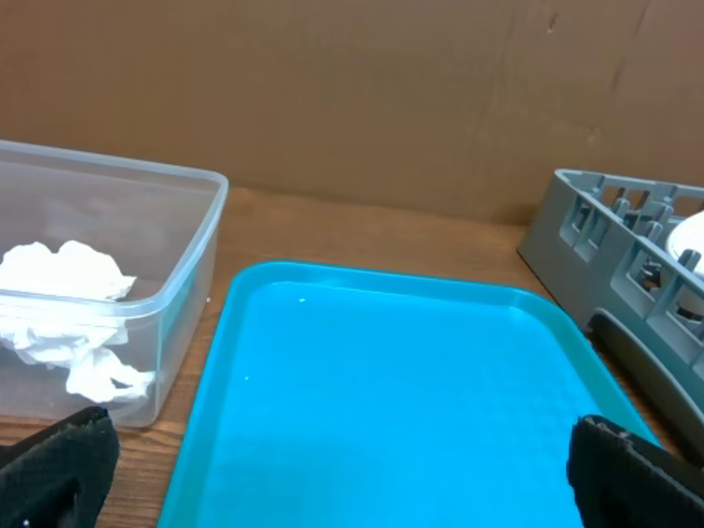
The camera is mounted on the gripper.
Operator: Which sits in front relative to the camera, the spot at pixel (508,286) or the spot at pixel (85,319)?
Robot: spot at pixel (85,319)
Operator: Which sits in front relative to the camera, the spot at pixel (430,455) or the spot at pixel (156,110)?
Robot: spot at pixel (430,455)
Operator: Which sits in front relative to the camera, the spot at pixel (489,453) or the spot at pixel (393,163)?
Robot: spot at pixel (489,453)
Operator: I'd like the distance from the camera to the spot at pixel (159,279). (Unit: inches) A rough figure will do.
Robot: 16
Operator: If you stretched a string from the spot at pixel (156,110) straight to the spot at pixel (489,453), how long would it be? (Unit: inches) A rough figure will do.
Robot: 20
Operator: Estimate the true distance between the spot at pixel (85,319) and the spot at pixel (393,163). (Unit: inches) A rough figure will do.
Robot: 17
